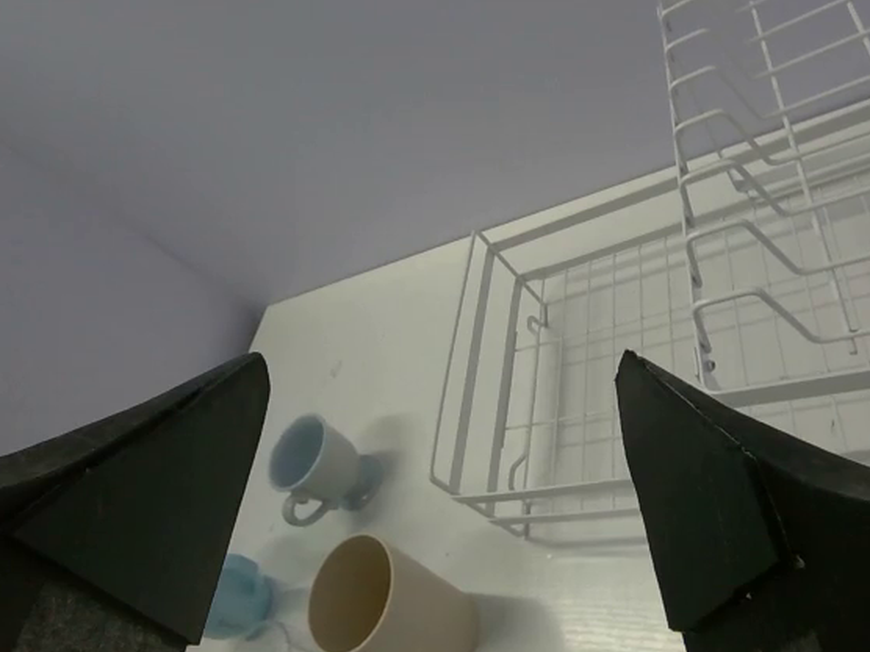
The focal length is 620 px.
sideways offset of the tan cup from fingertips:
3.9 centimeters left.
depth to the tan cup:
42.9 centimeters.
